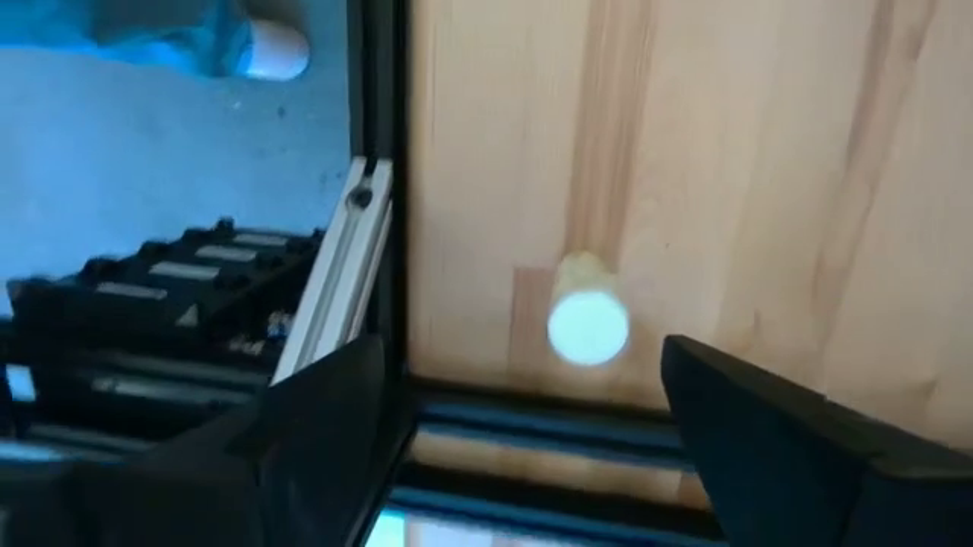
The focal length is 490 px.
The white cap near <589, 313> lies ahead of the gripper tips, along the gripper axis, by 0.05 meters.
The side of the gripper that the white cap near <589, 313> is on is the right.
